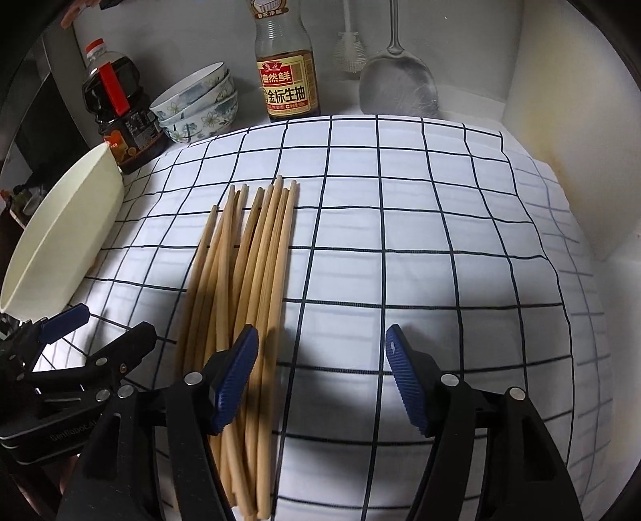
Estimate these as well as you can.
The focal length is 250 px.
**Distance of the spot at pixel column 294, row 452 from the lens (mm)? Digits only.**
102

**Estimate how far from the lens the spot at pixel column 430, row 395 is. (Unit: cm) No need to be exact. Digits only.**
7

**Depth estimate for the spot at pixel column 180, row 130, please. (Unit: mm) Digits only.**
232

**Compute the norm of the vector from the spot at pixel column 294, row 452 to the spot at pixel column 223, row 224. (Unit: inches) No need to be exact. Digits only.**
6

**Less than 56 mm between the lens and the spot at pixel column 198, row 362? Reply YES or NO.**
NO

